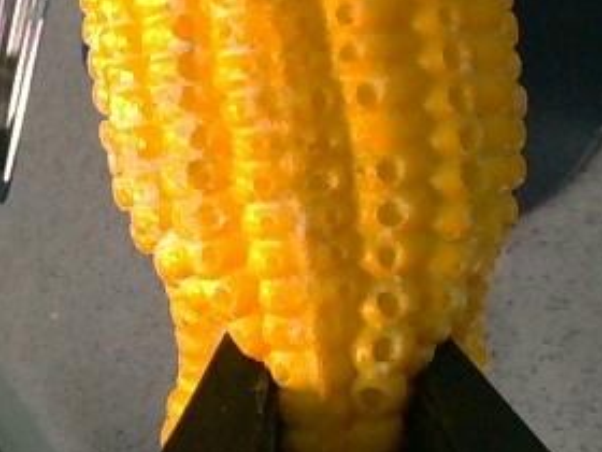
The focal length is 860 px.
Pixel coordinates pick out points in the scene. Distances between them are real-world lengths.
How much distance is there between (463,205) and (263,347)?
0.080 ft

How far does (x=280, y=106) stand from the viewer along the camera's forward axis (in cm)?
8.2

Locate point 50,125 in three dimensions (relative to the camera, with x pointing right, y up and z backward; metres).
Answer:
(-0.182, 0.072, -0.607)

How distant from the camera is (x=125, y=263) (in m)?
0.52

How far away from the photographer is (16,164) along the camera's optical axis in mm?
652

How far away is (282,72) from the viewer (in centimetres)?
8.1

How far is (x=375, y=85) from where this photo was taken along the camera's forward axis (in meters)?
0.08

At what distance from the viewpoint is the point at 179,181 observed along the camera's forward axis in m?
0.09

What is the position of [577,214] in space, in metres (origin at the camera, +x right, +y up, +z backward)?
(0.090, 0.004, -0.288)

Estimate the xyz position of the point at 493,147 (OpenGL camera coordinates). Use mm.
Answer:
(20, 8, -91)

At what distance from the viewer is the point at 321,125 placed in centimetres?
8.3

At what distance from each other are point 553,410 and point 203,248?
0.24 metres

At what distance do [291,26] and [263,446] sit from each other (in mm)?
38

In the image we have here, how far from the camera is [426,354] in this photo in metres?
0.09

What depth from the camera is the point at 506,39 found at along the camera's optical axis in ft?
0.30
